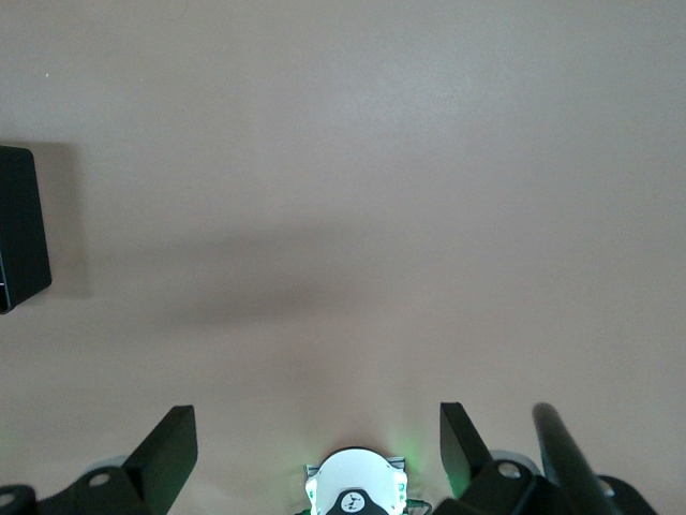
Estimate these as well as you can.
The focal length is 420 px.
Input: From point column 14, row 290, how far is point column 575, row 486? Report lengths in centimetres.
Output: 71.9cm.
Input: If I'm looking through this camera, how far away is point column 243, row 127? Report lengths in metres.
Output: 0.625m.
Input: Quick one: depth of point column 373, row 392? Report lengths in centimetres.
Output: 73.5cm.
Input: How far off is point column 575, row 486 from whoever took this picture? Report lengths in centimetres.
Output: 9.8cm.
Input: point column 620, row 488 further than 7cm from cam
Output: Yes.
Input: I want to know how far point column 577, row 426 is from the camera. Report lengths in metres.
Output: 0.747m.
